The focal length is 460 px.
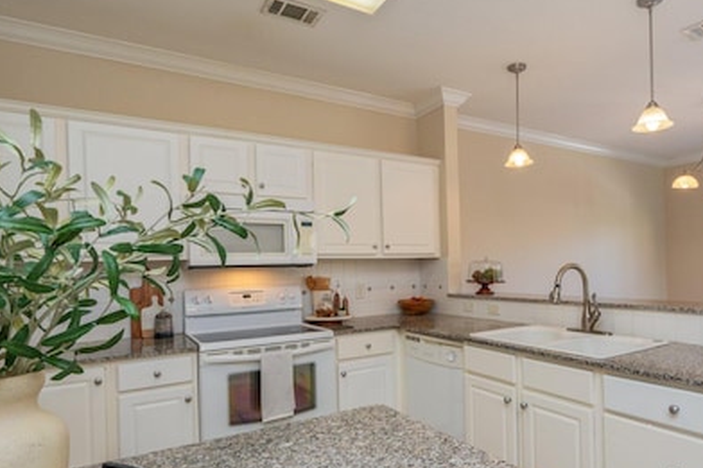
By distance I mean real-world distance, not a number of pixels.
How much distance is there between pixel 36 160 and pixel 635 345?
241 cm

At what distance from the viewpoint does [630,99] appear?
3.78m

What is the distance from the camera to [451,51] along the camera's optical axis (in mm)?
3058

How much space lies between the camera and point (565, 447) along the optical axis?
6.13ft

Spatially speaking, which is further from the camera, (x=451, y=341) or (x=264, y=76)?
(x=264, y=76)

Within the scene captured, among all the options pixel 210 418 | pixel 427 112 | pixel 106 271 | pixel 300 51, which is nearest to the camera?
pixel 106 271

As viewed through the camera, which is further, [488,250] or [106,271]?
[488,250]

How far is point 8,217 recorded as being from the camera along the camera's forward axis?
0.57 m

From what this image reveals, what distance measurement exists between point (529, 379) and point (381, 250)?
63.0 inches

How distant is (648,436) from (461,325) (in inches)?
57.6

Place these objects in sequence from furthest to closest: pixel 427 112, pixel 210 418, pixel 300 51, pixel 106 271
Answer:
pixel 427 112
pixel 300 51
pixel 210 418
pixel 106 271

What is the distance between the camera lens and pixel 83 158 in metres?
2.70

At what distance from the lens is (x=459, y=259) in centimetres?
382

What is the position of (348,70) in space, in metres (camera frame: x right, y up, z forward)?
(0.02, 1.14, 3.40)

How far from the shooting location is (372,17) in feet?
8.90

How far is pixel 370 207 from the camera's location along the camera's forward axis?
11.2 ft

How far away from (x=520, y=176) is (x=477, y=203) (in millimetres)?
670

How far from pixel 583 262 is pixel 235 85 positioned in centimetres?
402

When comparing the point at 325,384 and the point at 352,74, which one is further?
the point at 352,74

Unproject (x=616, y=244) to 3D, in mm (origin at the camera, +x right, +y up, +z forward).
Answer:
(3305, -134, 5323)

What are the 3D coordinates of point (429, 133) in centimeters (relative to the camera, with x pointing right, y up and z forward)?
(69, 84, 391)

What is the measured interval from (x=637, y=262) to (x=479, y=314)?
3582 mm

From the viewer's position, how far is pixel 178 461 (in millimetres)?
996
